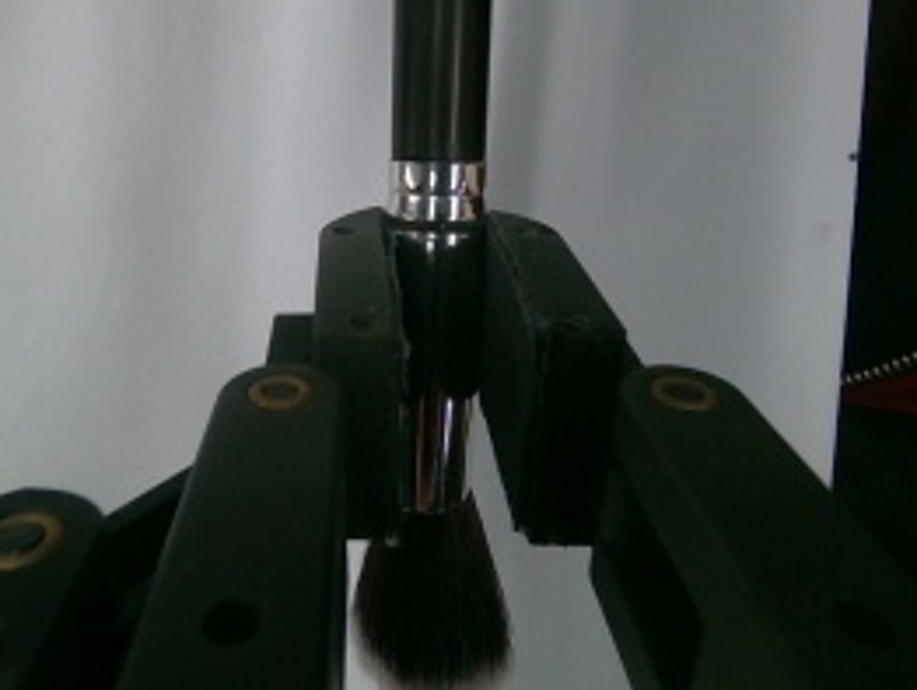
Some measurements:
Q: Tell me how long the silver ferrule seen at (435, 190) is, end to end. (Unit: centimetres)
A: 1.0
